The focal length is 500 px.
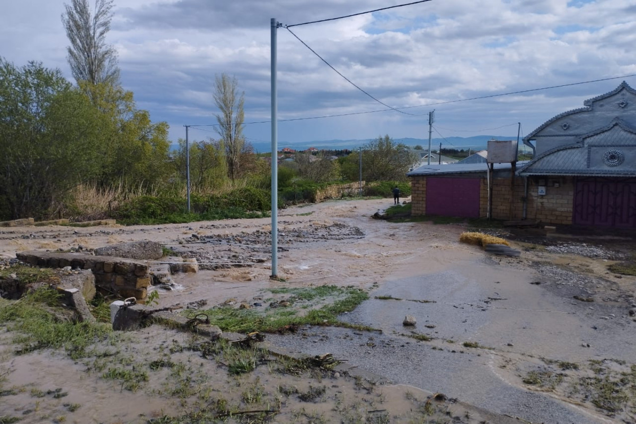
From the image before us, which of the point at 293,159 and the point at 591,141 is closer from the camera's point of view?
the point at 591,141

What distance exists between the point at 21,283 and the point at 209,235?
32.1ft

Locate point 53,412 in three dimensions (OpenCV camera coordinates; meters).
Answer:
(-2.24, 1.70, 4.27)

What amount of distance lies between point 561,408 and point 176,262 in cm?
933

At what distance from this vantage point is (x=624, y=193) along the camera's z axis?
763 inches

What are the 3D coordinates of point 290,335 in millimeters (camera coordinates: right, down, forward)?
(-373, 1652, 6746)

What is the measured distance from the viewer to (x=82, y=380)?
489cm

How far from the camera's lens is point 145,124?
92.6 feet

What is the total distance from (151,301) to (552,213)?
1723cm

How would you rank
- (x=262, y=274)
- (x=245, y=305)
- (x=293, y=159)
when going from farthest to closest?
(x=293, y=159) > (x=262, y=274) > (x=245, y=305)

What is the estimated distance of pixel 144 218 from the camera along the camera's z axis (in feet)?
73.1

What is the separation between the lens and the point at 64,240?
14875mm

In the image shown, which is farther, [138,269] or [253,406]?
[138,269]

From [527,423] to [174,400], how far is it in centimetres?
308

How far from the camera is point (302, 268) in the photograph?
13.0 m

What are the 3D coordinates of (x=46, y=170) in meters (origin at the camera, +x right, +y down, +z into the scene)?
(-10.70, -1.64, 19.86)

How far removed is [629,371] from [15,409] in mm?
6494

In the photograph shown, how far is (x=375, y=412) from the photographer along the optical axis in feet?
14.3

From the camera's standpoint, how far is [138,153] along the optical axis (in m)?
26.5

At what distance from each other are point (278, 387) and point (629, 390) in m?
3.67

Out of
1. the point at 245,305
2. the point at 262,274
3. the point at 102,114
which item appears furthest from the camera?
the point at 102,114

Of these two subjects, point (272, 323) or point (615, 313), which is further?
point (615, 313)

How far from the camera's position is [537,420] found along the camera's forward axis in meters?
4.45
